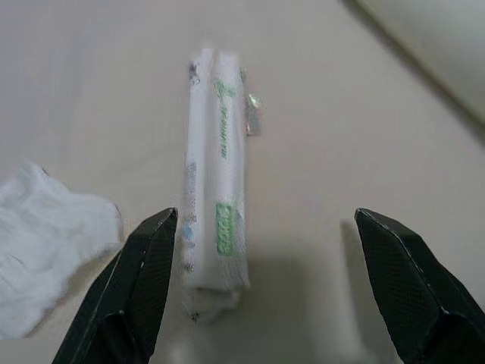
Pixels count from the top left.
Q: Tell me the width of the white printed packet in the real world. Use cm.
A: 2.6
